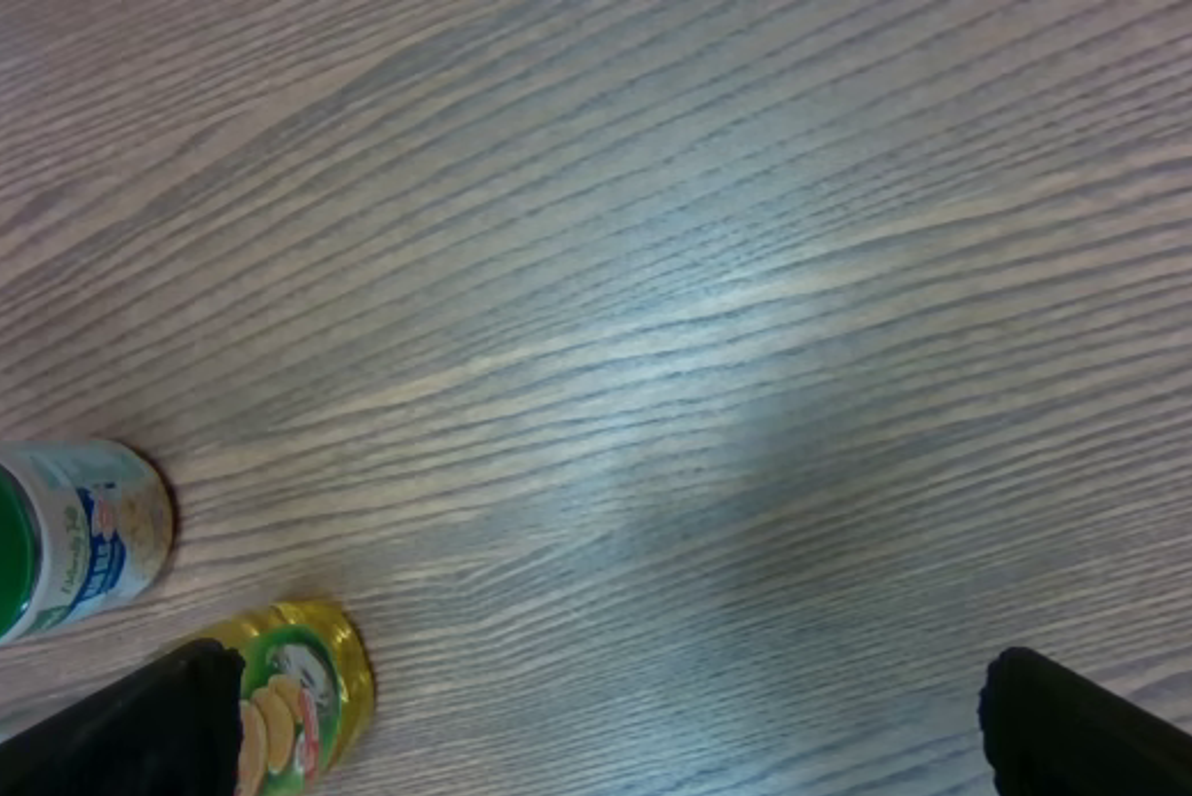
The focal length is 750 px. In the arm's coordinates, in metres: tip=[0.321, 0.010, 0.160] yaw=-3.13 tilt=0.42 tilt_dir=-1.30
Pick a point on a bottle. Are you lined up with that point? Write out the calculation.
Bottle: at (35, 519)
Going straight down, the gripper lands at: (684, 499)
Offset right in the picture ≈ -0.199 m
Offset up in the picture ≈ -0.004 m
Picture right, in the arm's axes = (cos(yaw), sin(yaw)) = (cos(-3.13), sin(-3.13)) = (-1.000, -0.012)
Picture up, in the arm's axes = (-sin(yaw), cos(yaw)) = (0.012, -1.000)
Move = offset right * picture right + offset up * picture up = -0.199 * (-1.000, -0.012) + (-0.004) * (0.012, -1.000) = (0.199, 0.006) m
Target = tip + move = (0.321, 0.010) + (0.199, 0.006) = (0.520, 0.016) m
Length of the move = sqrt(0.199^2 + 0.006^2) = 0.199 m
Lined up (within 0.02 m)? 0.199 >= 0.02, so no
